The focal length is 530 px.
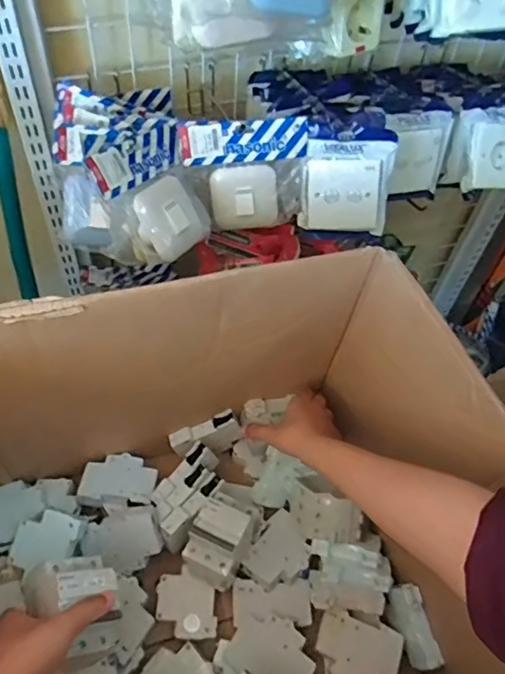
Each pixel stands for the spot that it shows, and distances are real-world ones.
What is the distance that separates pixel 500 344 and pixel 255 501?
1.13 m

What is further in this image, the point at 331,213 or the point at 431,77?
the point at 431,77

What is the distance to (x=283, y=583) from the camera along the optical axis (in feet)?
1.95

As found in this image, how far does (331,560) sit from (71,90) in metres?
0.63

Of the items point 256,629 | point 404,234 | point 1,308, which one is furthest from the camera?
point 404,234

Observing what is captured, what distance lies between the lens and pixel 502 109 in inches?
27.95

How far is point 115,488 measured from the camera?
62.9 cm

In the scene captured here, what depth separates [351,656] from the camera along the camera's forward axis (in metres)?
0.55

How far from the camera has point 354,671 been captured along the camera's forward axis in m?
0.54

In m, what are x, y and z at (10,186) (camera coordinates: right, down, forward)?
(-0.332, -0.207, 0.731)

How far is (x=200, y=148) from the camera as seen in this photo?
0.62 m

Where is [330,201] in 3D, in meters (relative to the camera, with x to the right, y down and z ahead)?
(0.095, -0.164, 0.647)

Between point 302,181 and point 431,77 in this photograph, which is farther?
point 431,77

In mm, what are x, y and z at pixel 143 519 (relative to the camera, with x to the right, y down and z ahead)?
(-116, 194, 568)

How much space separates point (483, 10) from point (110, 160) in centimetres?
40.8

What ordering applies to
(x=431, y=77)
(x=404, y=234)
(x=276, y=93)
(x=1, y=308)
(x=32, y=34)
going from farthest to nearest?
1. (x=404, y=234)
2. (x=431, y=77)
3. (x=276, y=93)
4. (x=32, y=34)
5. (x=1, y=308)

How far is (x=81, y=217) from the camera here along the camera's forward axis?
61.1 cm

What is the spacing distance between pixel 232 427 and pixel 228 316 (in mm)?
198

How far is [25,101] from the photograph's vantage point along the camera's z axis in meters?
0.66

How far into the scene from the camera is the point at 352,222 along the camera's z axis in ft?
2.17

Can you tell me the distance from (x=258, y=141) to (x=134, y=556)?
0.48m

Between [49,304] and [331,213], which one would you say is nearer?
[49,304]

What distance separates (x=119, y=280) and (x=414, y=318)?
0.56 metres
